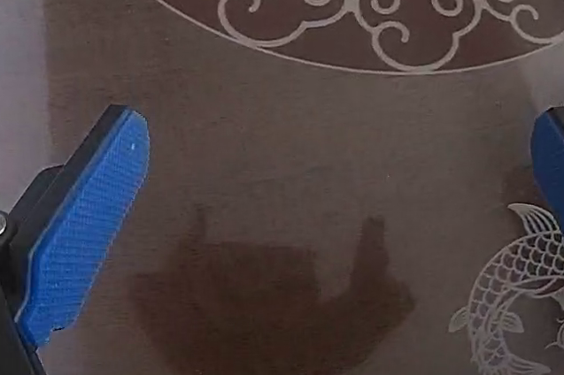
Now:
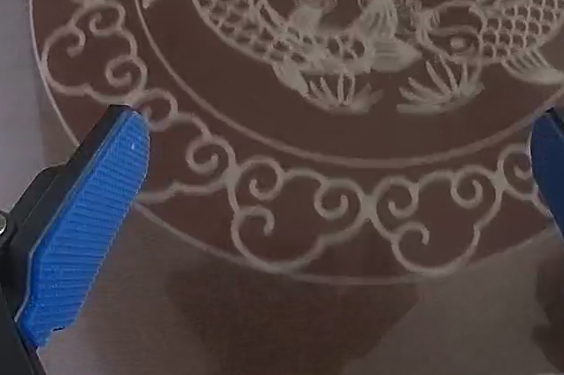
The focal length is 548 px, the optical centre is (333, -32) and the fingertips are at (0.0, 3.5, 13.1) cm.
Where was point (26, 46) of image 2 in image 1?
out of view
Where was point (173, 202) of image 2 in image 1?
out of view
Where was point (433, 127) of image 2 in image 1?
out of view
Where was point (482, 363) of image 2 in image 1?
[458, 177]
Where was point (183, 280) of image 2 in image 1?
[164, 50]
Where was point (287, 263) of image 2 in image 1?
[269, 41]
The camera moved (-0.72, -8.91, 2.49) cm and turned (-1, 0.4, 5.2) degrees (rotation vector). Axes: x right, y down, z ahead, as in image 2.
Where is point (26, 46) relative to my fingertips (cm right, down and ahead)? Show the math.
Match in image 1: out of view, so can't triangulate
Estimated depth ≈ 23.0 cm
Right of the camera ≈ -14.7 cm
Down from the camera ≈ 3.7 cm
From the fingertips = (right, down, depth) - fingertips = (-14.7, 3.7, 23.0) - (0.0, 3.5, 13.1) = (-14.7, 0.2, 9.9) cm
Between the fingers? no
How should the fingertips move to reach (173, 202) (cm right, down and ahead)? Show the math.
Match in image 1: out of view, so can't triangulate
Estimated depth ≈ 20.3 cm
Right of the camera ≈ -6.6 cm
Down from the camera ≈ 9.6 cm
From the fingertips = (right, down, depth) - fingertips = (-6.6, 9.6, 20.3) - (0.0, 3.5, 13.1) = (-6.6, 6.1, 7.2) cm
Between the fingers? no
